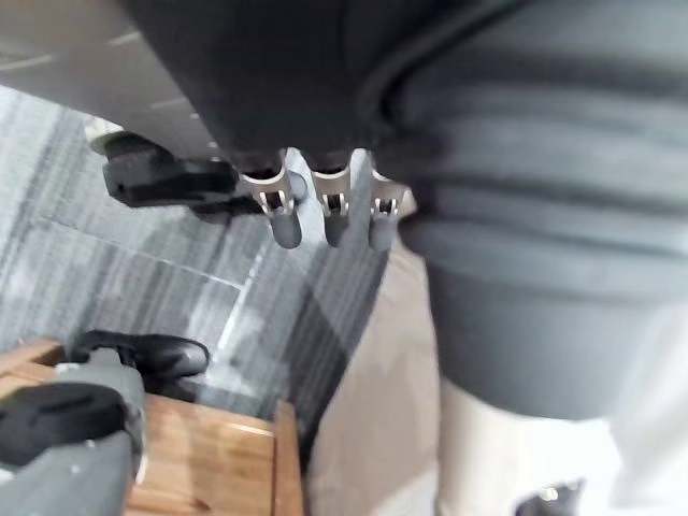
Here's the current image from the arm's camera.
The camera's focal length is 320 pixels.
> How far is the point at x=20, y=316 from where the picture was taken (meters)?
The depth is 0.584 meters.
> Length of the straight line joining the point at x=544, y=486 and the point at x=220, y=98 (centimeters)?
Estimated: 11.8 centimeters.
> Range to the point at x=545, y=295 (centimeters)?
I'd estimate 6.0 centimeters.
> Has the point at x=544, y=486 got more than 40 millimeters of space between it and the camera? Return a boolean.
true
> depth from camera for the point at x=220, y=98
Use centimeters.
Somewhere near 7.4 centimeters.
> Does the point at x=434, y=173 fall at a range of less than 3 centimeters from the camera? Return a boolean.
false
